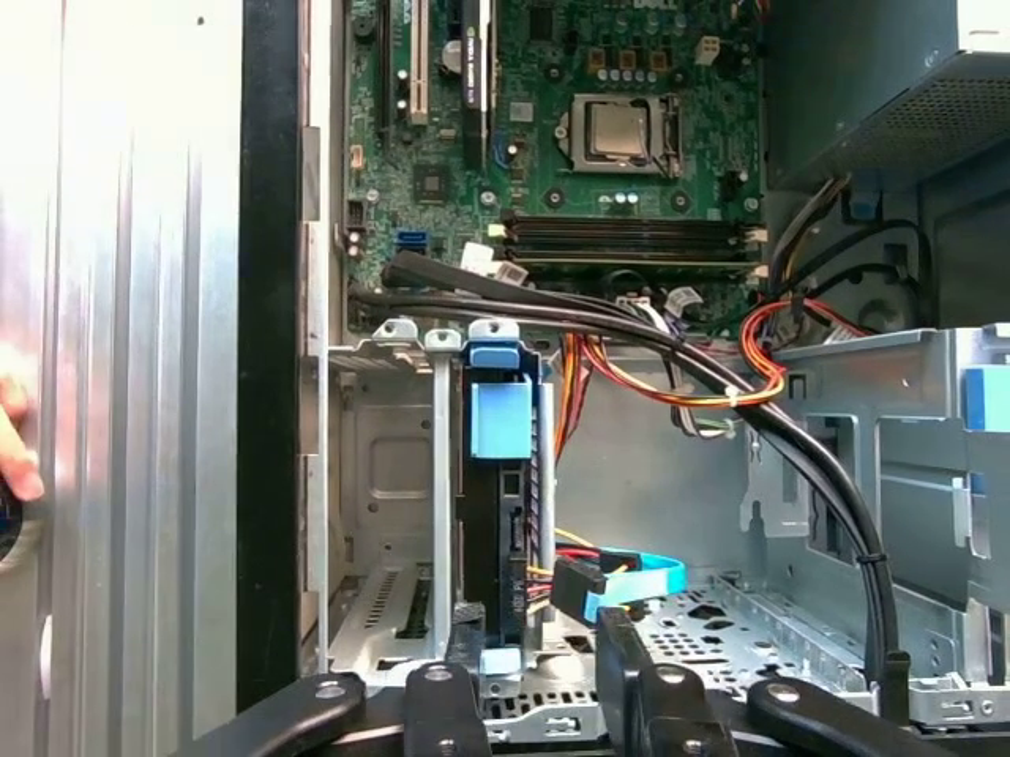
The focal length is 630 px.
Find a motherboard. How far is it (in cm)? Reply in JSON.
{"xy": [573, 134], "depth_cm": 36.1}
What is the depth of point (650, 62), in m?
0.36
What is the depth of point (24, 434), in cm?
35.4
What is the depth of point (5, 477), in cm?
32.5
